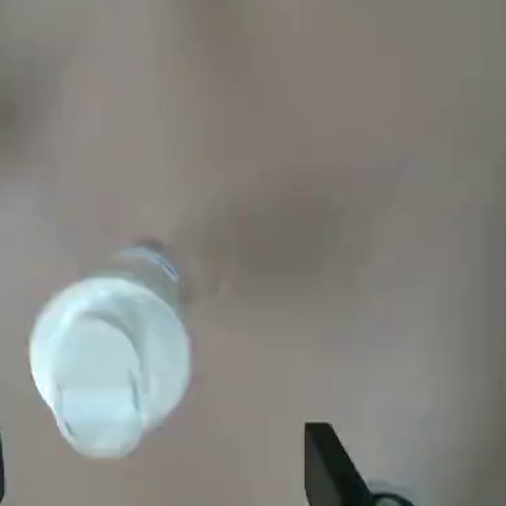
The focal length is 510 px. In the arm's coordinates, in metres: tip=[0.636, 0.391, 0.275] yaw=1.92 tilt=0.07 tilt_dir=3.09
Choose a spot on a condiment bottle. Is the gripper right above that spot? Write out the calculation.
Condiment bottle: at (111, 356)
Spot straight below the gripper: (163, 356)
Offset right in the picture ≈ -0.022 m
Offset up in the picture ≈ 0.005 m
Picture right, in the arm's axes = (cos(yaw), sin(yaw)) = (cos(1.92), sin(1.92)) = (-0.342, 0.940)
Picture up, in the arm's axes = (-sin(yaw), cos(yaw)) = (-0.940, -0.342)
Move = offset right · picture right + offset up · picture up = -0.022 · (-0.342, 0.940) + 0.005 · (-0.940, -0.342) = (0.003, -0.022) m
Goal = tip + move = (0.636, 0.391) + (0.003, -0.022) = (0.639, 0.369) m
Length of the move = √(0.003² + (-0.022)²) = 0.022 m
Lined up (within 0.02 m)? 0.022 ≥ 0.02, so no
